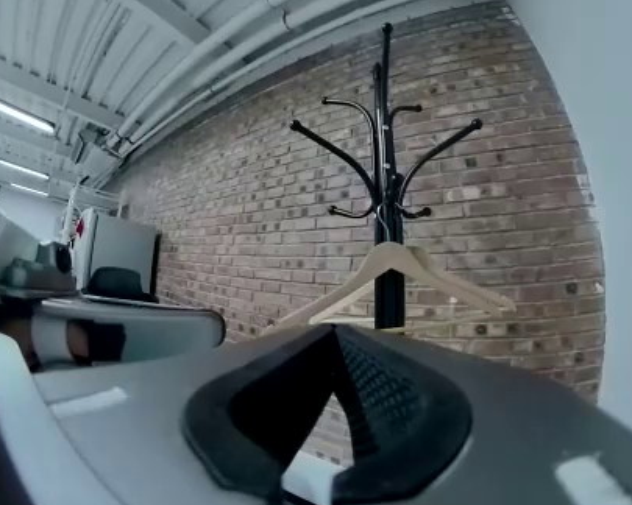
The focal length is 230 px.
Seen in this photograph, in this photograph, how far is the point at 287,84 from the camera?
119.3 cm

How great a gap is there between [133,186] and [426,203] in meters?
3.21

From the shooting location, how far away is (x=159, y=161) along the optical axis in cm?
207.0

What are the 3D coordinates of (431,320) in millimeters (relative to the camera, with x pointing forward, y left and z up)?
(738, -381, -238)

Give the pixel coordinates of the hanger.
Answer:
[389, 259]

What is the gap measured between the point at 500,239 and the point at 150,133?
282.6 centimetres

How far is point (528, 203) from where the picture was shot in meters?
0.57

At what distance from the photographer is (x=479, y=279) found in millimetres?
657

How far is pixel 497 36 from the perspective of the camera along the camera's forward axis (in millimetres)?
577

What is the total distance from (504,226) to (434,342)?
44.5 centimetres

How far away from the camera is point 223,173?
1404 millimetres

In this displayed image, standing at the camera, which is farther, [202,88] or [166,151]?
[166,151]

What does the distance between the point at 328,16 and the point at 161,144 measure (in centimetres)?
216.0

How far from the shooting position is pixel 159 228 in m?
1.83

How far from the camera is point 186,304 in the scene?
150.0 centimetres

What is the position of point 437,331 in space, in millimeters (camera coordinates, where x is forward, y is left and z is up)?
(723, -398, -274)

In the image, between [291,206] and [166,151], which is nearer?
[291,206]

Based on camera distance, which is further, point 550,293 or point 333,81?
point 333,81
